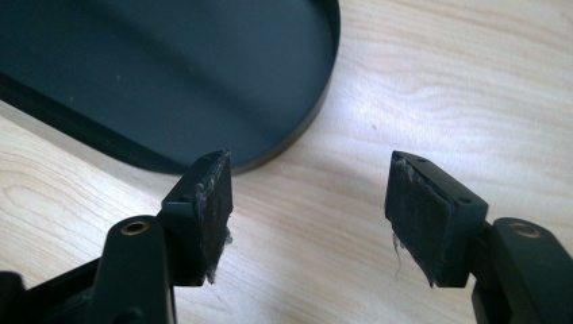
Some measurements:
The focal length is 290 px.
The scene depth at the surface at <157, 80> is 178 millimeters.
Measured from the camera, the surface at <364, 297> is 154 millimeters away.
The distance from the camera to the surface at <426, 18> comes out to 173 millimeters.
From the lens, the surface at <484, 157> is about 159 millimeters away.
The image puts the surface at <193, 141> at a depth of 171 millimeters.
